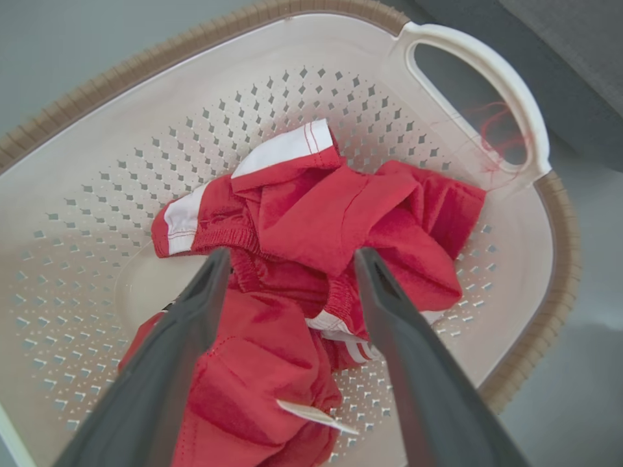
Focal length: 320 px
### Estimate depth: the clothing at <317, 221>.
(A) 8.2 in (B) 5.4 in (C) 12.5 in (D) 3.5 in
(A)

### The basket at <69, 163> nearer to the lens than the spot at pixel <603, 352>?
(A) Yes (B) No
(A)

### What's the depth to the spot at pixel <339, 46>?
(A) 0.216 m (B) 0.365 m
(A)

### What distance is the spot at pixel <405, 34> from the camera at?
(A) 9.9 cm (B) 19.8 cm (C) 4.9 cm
(B)

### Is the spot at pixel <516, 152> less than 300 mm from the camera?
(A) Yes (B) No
(A)

